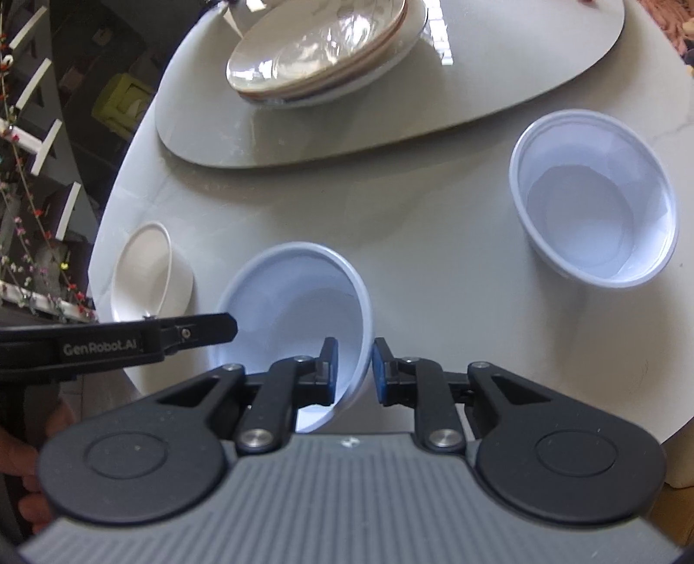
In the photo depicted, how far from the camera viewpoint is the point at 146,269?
0.308 meters

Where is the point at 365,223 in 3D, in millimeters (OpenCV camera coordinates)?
(10, -35, 240)

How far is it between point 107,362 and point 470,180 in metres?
0.244

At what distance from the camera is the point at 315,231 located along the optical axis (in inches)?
10.02

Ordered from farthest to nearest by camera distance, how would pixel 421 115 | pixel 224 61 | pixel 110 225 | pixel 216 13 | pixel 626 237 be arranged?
pixel 216 13, pixel 110 225, pixel 224 61, pixel 421 115, pixel 626 237

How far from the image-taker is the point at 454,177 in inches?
8.79

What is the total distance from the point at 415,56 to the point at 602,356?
0.283m

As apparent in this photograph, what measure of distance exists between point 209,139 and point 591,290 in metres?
0.387

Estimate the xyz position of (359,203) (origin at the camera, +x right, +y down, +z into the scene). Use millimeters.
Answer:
(6, -51, 246)

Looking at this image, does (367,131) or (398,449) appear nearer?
(398,449)

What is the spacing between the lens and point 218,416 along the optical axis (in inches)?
2.58

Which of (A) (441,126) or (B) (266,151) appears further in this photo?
(B) (266,151)

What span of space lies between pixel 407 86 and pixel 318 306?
19.0 centimetres

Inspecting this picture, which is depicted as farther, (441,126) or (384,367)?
(441,126)

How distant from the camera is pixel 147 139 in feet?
1.428

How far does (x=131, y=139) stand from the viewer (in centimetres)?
135.7

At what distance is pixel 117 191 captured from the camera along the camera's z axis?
43.2 centimetres

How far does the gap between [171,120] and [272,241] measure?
0.294 metres

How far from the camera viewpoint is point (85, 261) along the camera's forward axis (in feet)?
3.548

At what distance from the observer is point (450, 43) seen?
233mm

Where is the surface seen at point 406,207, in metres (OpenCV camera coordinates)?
(0.040, -0.046, 0.231)

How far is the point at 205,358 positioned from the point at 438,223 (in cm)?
22.7

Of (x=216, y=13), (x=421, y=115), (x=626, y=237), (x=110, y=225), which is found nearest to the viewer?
(x=626, y=237)
